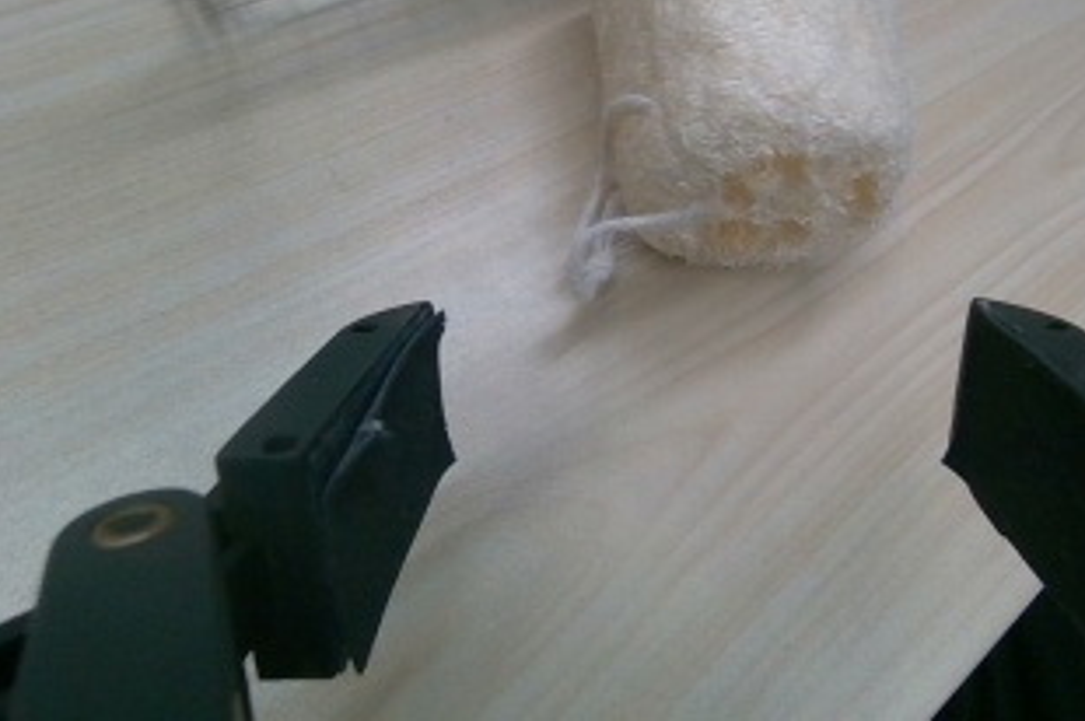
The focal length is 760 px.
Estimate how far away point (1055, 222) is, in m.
0.214
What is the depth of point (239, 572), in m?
0.064
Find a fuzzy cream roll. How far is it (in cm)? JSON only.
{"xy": [747, 43], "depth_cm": 13.3}
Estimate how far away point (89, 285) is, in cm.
14.0
